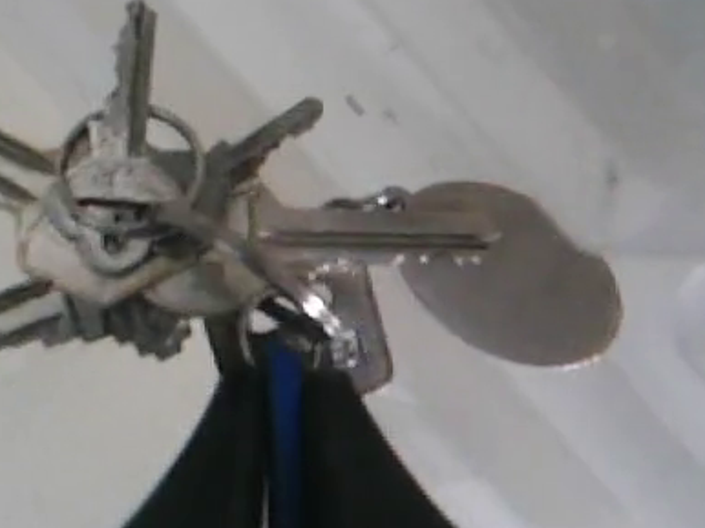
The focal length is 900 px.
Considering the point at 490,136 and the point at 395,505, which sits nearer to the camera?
the point at 395,505

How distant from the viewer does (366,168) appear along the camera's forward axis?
0.23 metres

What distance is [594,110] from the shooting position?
0.25 m

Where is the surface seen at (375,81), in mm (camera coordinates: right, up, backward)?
(6, 47, -229)

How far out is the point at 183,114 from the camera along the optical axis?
0.21m

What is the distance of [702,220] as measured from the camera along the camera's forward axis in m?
0.26

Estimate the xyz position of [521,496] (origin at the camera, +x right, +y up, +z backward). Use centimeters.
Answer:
(4.3, -5.9, -24.3)

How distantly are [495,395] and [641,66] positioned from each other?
9.8 cm

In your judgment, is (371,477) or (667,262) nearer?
(371,477)

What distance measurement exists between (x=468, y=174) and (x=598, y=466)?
0.277ft

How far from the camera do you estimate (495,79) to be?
0.781 feet

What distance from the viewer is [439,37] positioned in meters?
0.23

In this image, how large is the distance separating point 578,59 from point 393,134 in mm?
57

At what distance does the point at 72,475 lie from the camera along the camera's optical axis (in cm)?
21.0

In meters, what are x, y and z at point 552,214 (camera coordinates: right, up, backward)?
(0.053, 0.013, -0.243)

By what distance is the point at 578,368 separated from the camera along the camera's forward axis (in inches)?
9.73

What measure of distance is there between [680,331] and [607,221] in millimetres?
37

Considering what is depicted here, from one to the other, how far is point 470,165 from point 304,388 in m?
0.14

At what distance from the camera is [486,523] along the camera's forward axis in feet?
0.79

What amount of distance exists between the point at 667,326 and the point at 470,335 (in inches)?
2.28

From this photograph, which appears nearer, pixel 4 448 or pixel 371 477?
pixel 371 477
